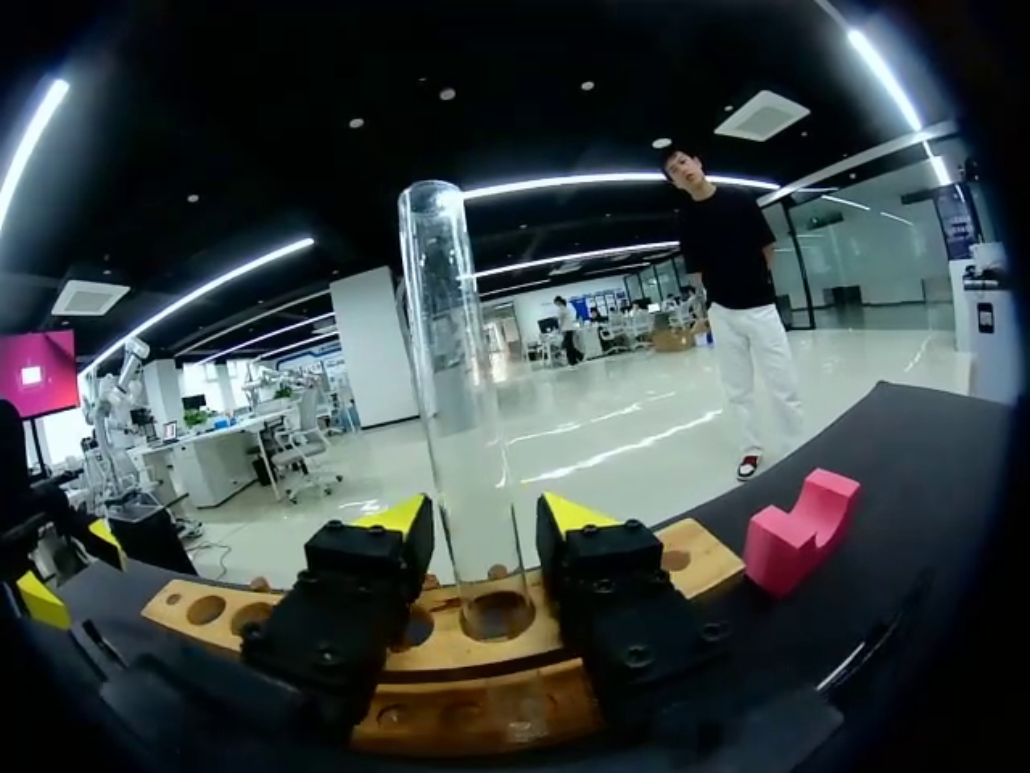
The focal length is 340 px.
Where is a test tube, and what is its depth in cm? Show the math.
Pixel: (444, 318)
Endpoints: (424, 417), (495, 405)
Size in the image = √((495 − 424)² + (417 − 405)²) = 72 px
Physical size ≈ 2.2 cm
Depth = focal length × physical size ÷ size in the image = 340 × 2.2 ÷ 72 = 10.4 cm
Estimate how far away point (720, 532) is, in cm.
18.2
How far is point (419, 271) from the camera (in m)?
0.107
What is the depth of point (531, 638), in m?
0.073
